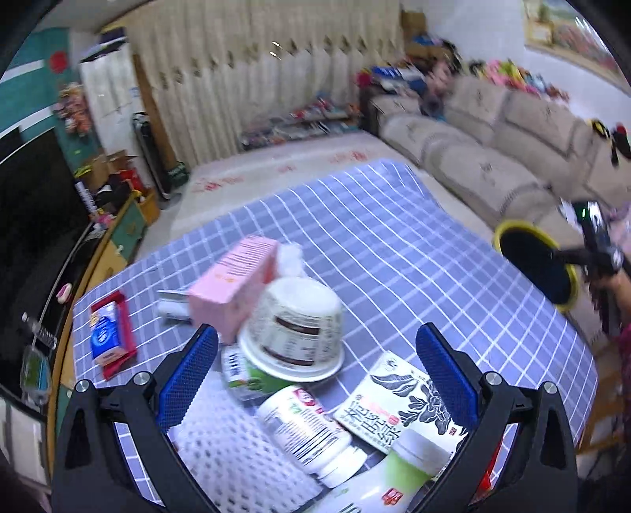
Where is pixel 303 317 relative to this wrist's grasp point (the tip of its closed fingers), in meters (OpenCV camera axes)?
(-0.007, 0.006, 0.041)

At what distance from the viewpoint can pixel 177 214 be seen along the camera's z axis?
1.468 metres

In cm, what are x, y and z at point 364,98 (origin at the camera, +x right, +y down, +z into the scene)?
(52.6, -166.2, 205.7)

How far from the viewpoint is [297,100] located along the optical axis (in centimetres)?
226.1

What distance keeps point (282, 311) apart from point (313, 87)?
2.796m

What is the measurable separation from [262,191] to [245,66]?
163.1 cm

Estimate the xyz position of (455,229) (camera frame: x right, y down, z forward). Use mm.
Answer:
(220, -48, 329)

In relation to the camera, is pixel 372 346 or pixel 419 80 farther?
pixel 419 80

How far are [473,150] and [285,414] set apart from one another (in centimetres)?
158.4

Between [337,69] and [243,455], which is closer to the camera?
[243,455]

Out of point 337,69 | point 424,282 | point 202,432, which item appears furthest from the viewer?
point 337,69

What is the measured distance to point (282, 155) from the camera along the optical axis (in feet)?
6.326

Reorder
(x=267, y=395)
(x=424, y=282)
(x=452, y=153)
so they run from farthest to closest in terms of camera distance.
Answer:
(x=452, y=153), (x=424, y=282), (x=267, y=395)

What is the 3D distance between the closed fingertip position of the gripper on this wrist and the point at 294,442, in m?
0.095

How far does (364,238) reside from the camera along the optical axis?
330 millimetres

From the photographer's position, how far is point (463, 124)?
148.3 centimetres

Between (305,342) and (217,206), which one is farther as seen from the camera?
(217,206)

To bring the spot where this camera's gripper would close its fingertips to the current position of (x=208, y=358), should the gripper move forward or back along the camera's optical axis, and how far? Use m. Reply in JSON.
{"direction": "back", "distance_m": 0.037}

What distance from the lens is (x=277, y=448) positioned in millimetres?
145

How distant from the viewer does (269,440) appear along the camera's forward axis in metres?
0.158

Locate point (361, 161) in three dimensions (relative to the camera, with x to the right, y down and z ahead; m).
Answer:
(0.359, -0.730, 1.674)

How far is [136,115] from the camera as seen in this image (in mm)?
1369

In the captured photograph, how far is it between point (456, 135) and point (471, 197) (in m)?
0.633

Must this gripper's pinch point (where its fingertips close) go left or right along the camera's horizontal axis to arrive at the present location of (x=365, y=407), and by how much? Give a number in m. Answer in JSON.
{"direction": "right", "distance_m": 0.041}

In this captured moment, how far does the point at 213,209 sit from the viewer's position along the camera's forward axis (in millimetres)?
1437

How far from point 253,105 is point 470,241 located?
2.644 m

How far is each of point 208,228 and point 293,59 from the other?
2.575 m
